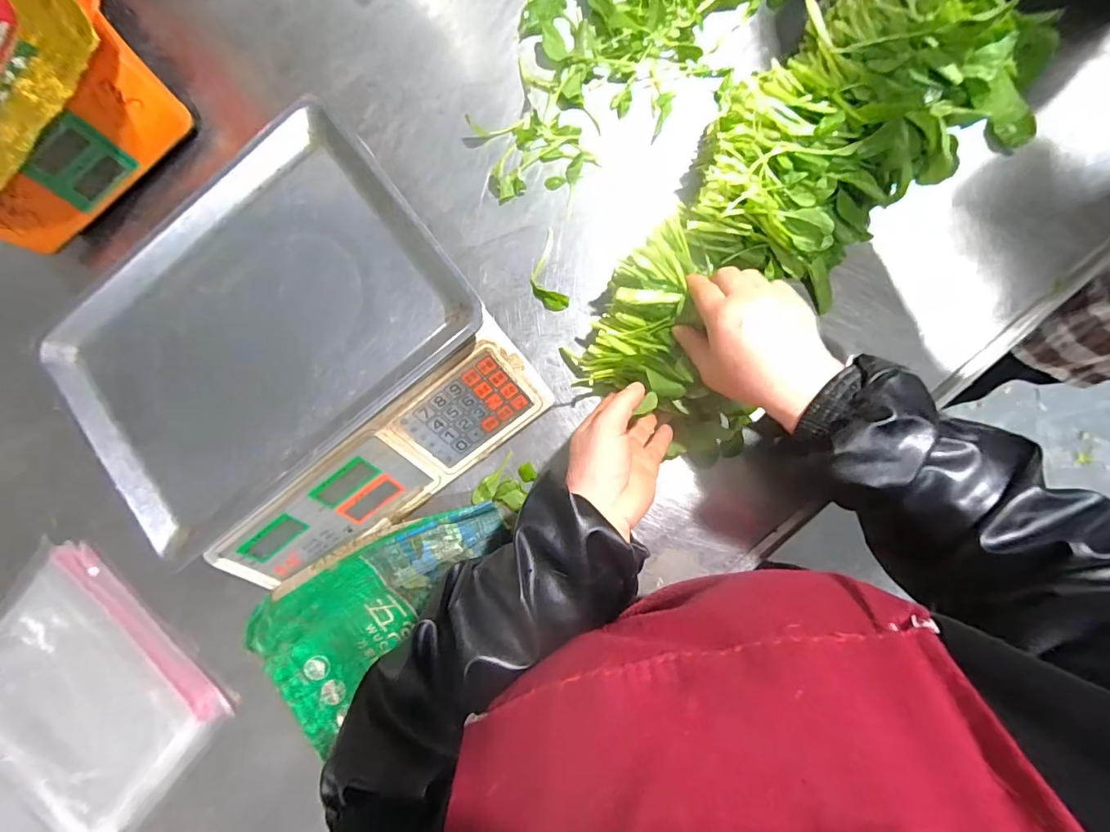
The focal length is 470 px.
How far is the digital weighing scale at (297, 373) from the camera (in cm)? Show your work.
Edges: (114, 489), (436, 241)
True span ≈ 37.4 cm
Apparent span = √((436 - 114)² + (489 - 241)²) = 406 px
Depth = focal length · true span / apparent span = 470 · 37.4 / 406 = 43.3 cm
